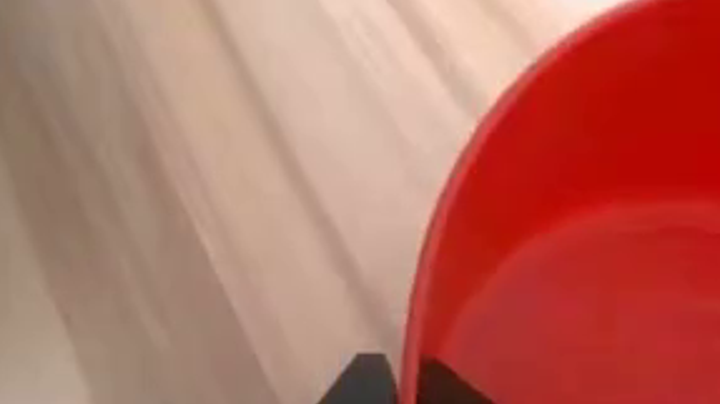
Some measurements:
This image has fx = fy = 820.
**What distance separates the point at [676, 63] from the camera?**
12.8 cm.

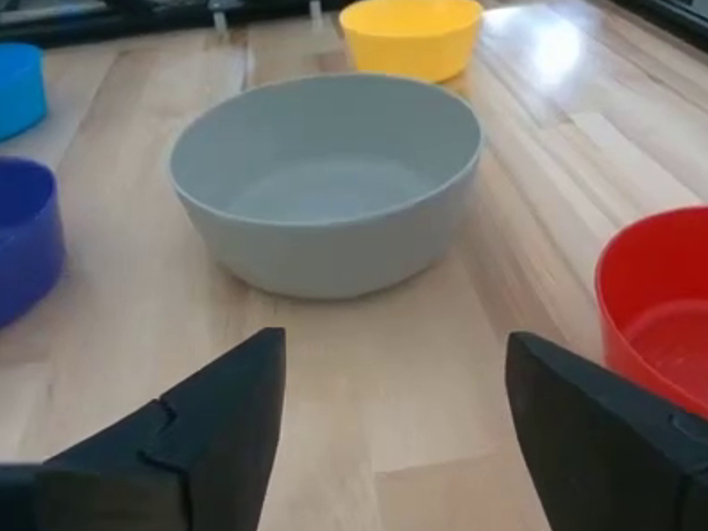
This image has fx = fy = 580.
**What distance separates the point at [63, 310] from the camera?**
30.4 cm.

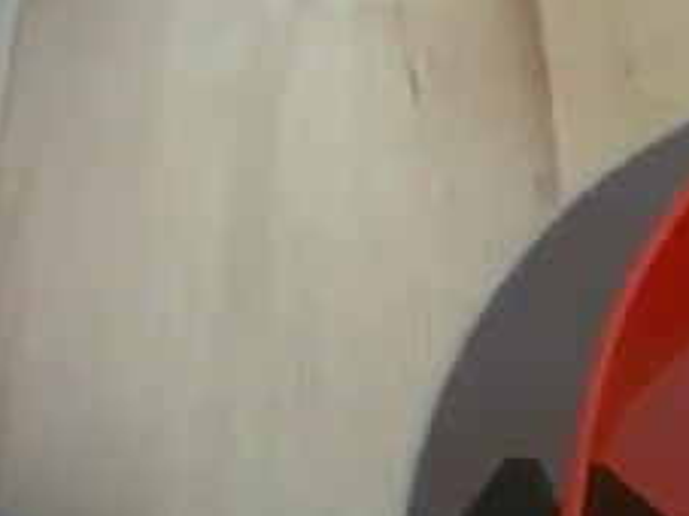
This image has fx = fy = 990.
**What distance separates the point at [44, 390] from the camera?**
22.7 cm.

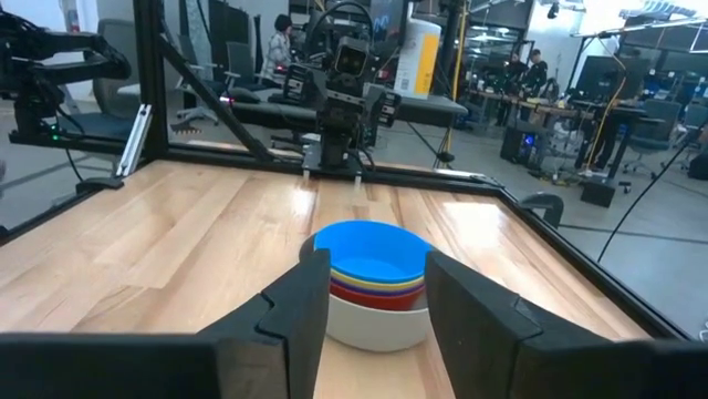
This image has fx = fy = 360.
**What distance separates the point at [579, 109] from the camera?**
384.7 cm.

